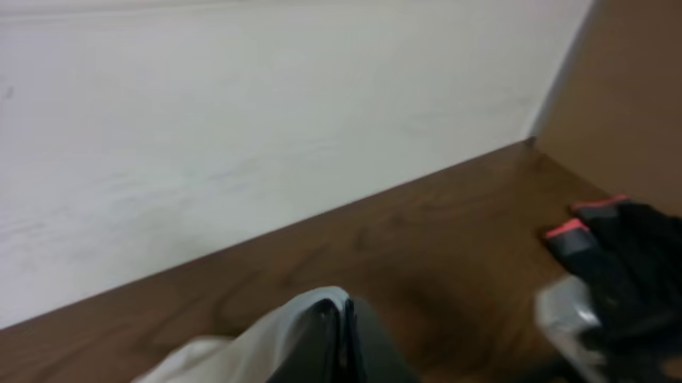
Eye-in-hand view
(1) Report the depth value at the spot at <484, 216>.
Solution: 65 cm
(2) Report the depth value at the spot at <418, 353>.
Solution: 45 cm
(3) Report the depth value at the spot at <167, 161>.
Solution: 42 cm
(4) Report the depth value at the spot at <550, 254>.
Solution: 59 cm
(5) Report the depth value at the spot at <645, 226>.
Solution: 59 cm
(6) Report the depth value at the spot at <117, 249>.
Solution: 46 cm
